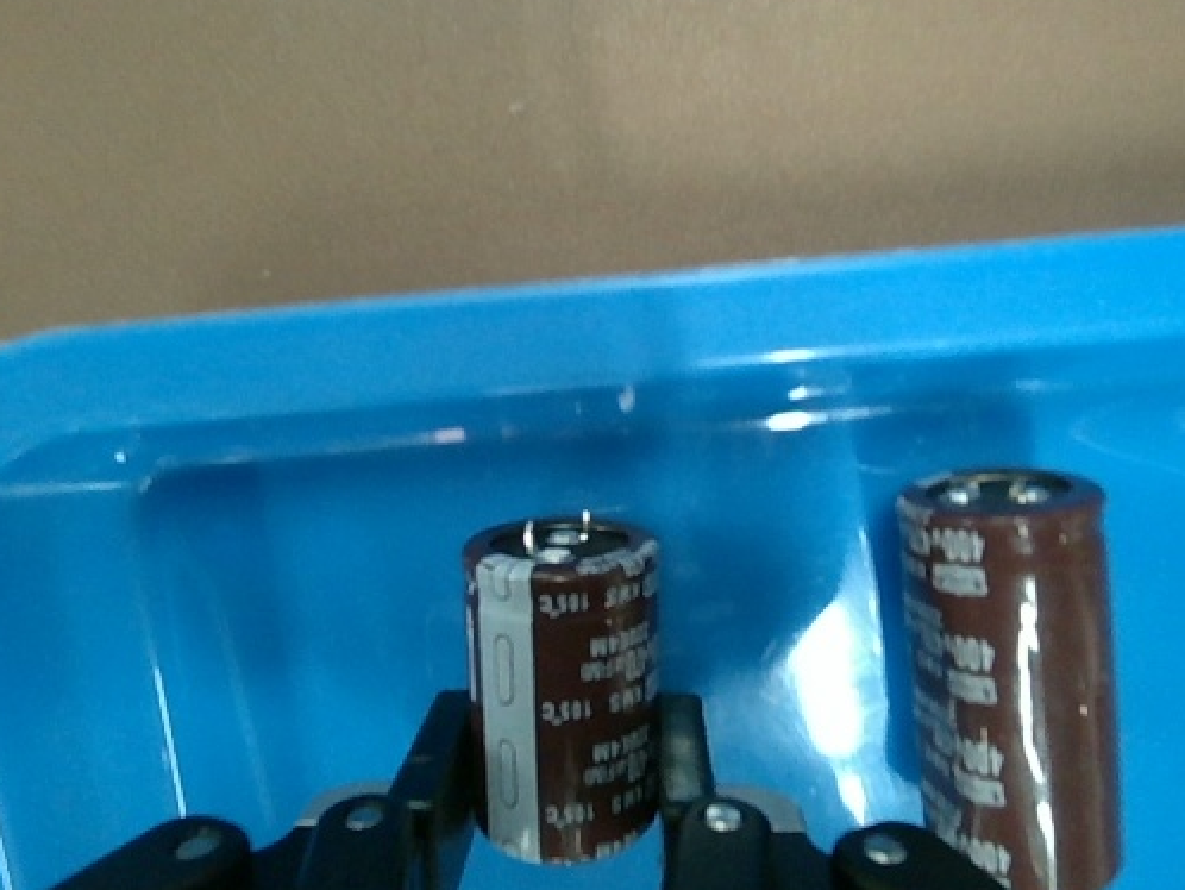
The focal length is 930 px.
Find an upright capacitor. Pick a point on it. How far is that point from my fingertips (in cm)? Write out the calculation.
Where the fingertips would meet: pixel (566, 780), depth ≈ 16.4 cm
Upright capacitor: pixel (565, 688), depth ≈ 12.5 cm
Forward = object depth - fingertip depth = 12.5 - 16.4 = -3.9 cm
Right of the fingertips ≈ 0.2 cm
Down from the fingertips ≈ -2.7 cm
Straight-line distance = √(forward² + right² + down²) = √((-3.9)² + 0.2² + (-2.7)²) = 4.7 cm
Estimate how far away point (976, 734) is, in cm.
13.7
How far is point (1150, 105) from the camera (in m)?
0.147
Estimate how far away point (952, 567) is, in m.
0.135
